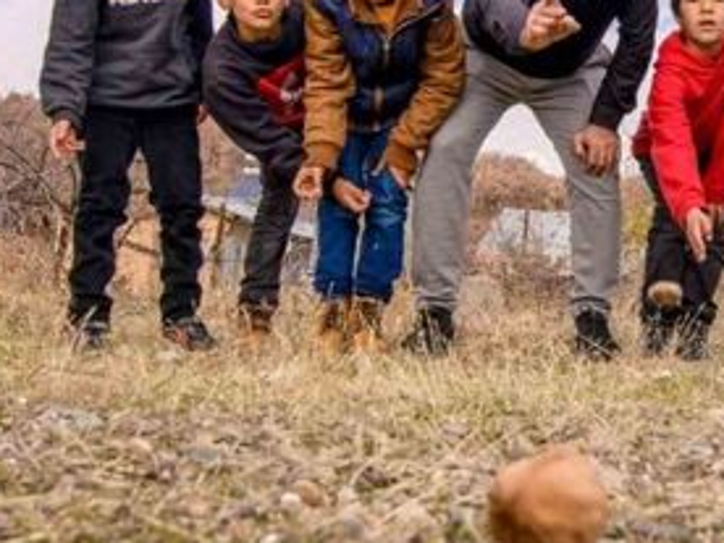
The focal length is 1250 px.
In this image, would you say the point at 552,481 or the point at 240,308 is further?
the point at 240,308

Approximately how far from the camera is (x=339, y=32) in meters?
4.98

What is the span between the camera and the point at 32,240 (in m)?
9.12

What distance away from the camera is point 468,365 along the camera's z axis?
14.4ft

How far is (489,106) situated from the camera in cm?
512

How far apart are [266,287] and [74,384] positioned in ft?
5.77

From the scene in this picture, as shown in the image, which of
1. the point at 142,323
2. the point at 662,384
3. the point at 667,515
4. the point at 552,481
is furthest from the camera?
the point at 142,323

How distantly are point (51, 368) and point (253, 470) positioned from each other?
181 centimetres

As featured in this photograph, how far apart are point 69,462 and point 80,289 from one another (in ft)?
9.65

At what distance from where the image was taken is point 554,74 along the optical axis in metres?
5.06

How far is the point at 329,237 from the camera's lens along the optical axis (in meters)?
5.21

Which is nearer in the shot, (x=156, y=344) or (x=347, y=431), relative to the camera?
(x=347, y=431)

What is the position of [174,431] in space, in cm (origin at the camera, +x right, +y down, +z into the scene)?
(-42, 36, 284)

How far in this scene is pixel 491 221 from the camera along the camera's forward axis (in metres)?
14.6

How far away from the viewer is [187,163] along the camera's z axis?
5.41 meters

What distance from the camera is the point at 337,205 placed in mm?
5166

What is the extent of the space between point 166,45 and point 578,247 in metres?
1.92

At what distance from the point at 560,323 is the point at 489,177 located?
36.9 ft

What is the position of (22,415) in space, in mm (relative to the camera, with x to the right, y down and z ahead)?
(-801, 342, 3046)

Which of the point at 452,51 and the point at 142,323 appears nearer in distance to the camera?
the point at 452,51

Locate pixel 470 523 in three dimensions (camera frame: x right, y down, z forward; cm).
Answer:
(17, 40, 198)

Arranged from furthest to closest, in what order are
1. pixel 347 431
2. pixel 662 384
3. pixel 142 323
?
pixel 142 323, pixel 662 384, pixel 347 431

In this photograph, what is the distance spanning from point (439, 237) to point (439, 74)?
2.16ft
